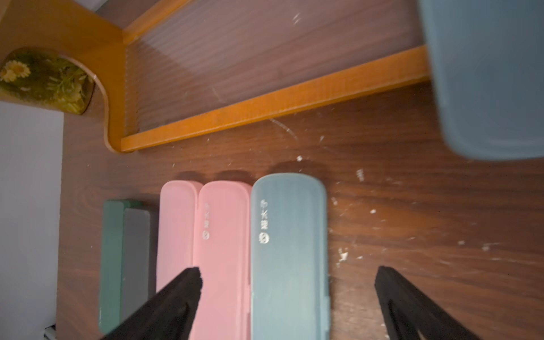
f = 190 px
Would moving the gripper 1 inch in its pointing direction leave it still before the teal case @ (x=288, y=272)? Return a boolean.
True

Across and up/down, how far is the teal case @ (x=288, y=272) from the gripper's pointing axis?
0.7 cm right and 5.9 cm down

